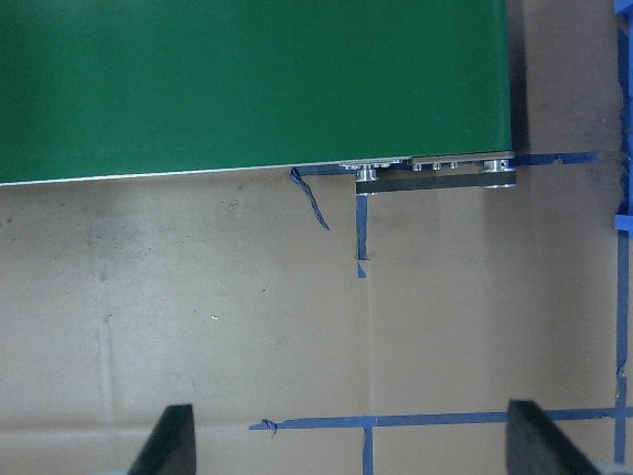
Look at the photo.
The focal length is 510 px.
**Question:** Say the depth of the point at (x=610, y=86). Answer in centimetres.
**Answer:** 45.8 cm

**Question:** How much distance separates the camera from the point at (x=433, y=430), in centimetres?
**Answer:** 48.9 cm

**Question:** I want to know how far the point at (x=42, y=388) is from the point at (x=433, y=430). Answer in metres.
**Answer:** 0.375 m

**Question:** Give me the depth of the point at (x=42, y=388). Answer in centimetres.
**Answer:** 48.9 cm

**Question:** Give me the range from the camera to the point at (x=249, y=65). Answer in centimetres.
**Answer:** 39.3 cm

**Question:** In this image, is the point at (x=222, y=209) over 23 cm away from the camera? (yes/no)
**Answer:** Yes

